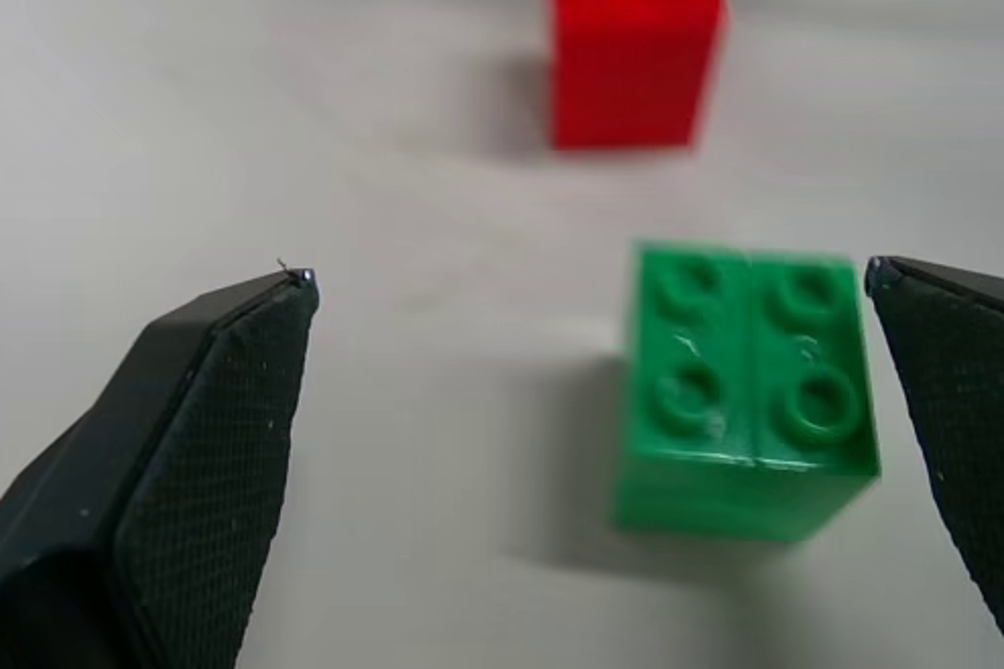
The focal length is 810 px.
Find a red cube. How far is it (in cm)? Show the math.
Position in the image: (639, 9)
Opposite edges: (552, 24), (723, 22)
Apparent span = sqrt((723 - 552)^2 + (24 - 22)^2) = 171 px
True span: about 3.1 cm
Distance = focal length * true span / apparent span = 810 * 3.1 / 171 = 14.7 cm
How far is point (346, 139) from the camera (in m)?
0.18
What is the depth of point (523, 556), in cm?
12.8
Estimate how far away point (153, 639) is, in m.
0.06
